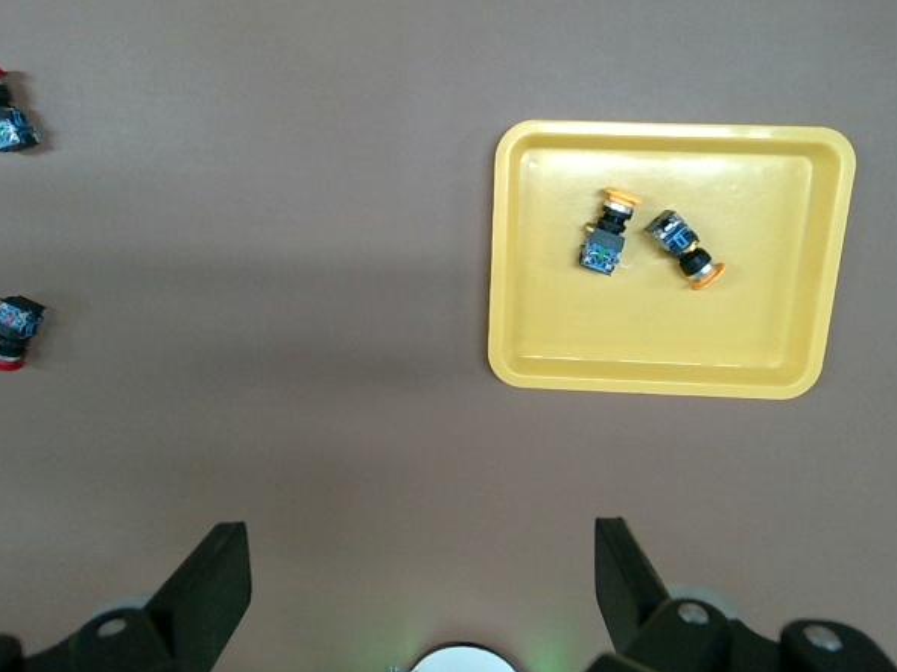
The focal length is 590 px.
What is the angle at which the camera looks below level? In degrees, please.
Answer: roughly 74°
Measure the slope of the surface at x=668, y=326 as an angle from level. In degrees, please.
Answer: roughly 1°
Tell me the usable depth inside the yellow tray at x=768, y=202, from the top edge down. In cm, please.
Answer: roughly 2.2 centimetres
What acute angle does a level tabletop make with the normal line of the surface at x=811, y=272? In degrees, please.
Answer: roughly 40°
